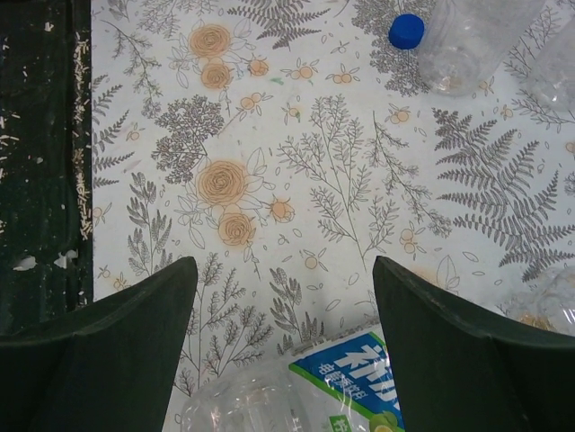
From the camera's point of view, which is nearer: the spot at pixel x=443, y=314 or the spot at pixel x=147, y=51? -> the spot at pixel x=443, y=314
Guess how far the spot at pixel x=275, y=101 is from the lens. A rough figure will do. Spell it out. -> thirty-one centimetres
Find the distance between the spot at pixel x=542, y=134 and the camera. A rough figure will do. Spell it out. -> twenty-nine centimetres
I want to know how far the spot at pixel x=537, y=83 is from the camera. A rough figure will do. Spell it out. -> thirty centimetres
Depth of the spot at pixel x=90, y=228 from the viewer? A rough figure will do. Spell it out. -> thirty centimetres
Roughly how far is the spot at pixel x=90, y=228 from the spot at pixel x=275, y=101 in the actual scene? A rough figure will do. Spell it out. -> nineteen centimetres
Give me the range from the camera to the spot at pixel x=402, y=144. A rough figure will do. Spell it out. -> twenty-nine centimetres
The spot at pixel x=443, y=314 from the spot at pixel x=402, y=144, distance? A rough figure will do. Spell it out. -> twenty-three centimetres
